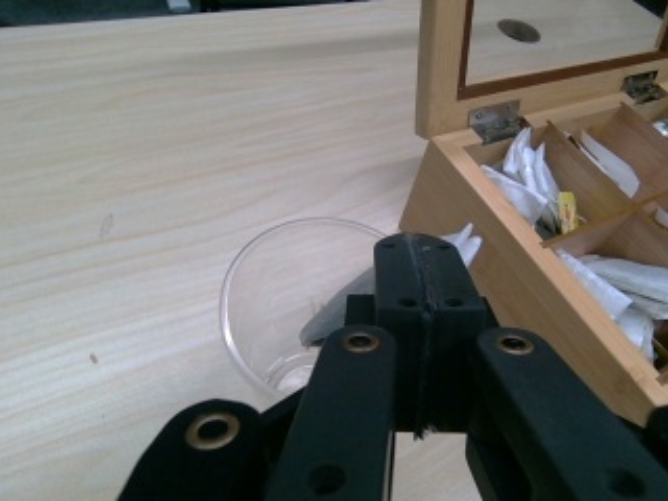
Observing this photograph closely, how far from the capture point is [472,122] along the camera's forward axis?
9.64 inches

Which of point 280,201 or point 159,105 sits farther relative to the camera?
point 159,105

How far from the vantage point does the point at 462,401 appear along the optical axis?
3.28 inches

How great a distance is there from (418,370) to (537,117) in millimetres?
226

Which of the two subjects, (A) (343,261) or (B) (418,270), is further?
(A) (343,261)

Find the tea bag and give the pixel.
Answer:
[324, 322]

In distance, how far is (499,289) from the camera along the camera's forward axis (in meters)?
0.220

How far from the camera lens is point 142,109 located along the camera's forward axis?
33.5 cm

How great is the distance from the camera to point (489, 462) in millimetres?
70

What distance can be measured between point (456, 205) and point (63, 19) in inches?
70.06

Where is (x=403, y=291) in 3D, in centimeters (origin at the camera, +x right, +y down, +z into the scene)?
(1.4, 0.8, 8.9)

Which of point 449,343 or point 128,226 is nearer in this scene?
point 449,343

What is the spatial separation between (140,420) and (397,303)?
0.172 meters

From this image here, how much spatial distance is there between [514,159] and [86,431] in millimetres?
242

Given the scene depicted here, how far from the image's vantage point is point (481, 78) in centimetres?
23.9

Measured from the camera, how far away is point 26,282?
245 mm

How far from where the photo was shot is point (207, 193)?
0.967ft

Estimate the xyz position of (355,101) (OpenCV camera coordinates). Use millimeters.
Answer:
(19, -122, 371)
